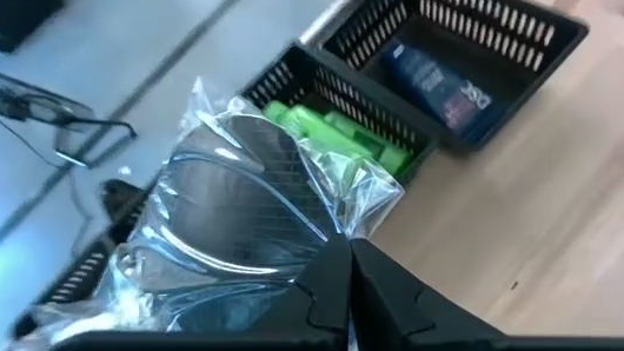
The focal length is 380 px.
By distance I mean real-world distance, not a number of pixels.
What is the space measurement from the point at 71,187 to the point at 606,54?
186.0 centimetres

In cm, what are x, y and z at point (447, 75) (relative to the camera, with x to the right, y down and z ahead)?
(10.7, -7.8, 30.2)

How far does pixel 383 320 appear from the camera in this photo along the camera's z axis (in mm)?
68

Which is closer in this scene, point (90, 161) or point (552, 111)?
point (552, 111)

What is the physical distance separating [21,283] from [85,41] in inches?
48.99

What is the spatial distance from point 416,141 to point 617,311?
0.530ft

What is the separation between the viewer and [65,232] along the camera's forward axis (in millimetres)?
1556

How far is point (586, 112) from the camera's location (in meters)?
0.28

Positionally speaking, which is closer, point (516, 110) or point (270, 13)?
point (516, 110)

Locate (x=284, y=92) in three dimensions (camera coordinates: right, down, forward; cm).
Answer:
(-2.4, -7.2, 33.9)

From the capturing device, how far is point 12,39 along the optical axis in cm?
219.6

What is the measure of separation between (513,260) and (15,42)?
2.83 meters

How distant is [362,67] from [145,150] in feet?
4.68

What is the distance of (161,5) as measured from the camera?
1.92m

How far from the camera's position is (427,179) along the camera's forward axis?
296 millimetres

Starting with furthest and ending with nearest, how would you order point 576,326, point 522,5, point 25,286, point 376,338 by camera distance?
point 25,286 > point 522,5 > point 576,326 > point 376,338

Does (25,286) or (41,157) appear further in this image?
(41,157)

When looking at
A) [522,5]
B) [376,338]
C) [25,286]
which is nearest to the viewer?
[376,338]

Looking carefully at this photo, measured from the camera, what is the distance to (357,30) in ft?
1.07

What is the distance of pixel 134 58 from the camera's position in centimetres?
183.0

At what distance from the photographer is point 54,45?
210.8 centimetres

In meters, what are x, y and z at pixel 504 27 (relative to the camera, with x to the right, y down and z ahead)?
(0.144, -0.110, 0.289)

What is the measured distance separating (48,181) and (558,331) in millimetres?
1985
